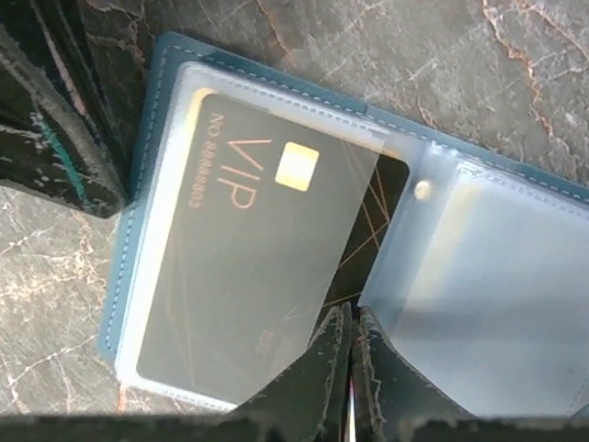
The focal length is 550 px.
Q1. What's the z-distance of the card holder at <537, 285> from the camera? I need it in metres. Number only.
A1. 0.144

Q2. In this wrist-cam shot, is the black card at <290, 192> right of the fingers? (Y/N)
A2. N

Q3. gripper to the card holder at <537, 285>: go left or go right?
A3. right

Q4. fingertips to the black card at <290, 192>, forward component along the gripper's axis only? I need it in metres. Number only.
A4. 0.023

